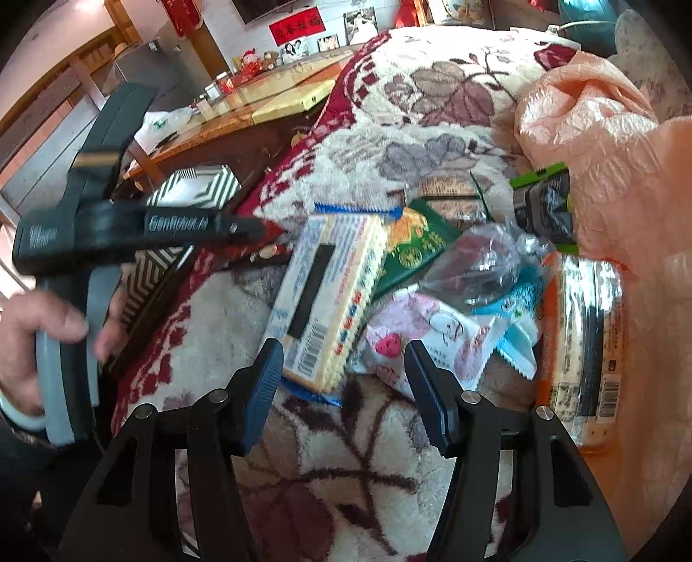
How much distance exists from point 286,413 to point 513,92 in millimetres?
453

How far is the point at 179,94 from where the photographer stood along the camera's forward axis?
1829 millimetres

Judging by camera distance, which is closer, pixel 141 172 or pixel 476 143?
pixel 476 143

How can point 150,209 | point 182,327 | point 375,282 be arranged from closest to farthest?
point 150,209, point 375,282, point 182,327

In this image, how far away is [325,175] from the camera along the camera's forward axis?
27.8 cm

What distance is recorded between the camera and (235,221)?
0.173 meters

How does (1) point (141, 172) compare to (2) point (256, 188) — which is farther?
(1) point (141, 172)

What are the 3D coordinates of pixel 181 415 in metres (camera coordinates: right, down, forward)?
(-0.053, 0.044, 0.068)

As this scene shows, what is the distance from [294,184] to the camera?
0.290 metres

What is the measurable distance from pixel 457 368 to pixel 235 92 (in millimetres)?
1551

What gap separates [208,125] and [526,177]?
36.18 inches

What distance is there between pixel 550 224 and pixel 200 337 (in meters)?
0.283

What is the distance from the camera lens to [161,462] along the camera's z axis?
0.162 ft

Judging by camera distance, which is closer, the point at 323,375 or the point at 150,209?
the point at 150,209

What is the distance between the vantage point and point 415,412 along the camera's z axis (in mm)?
134

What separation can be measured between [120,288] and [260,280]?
10.9 centimetres

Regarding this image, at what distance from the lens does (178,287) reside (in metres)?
0.274

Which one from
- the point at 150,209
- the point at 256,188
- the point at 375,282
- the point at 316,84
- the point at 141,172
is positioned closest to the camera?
the point at 150,209

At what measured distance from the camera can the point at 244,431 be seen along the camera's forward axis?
0.065 metres

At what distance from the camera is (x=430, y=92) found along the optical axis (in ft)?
1.016

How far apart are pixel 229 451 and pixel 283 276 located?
14.5 cm

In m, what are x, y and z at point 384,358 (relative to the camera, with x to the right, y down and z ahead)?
(0.022, 0.039, 0.134)

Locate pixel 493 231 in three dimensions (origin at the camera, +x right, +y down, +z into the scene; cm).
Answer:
(8.9, -3.0, 13.8)
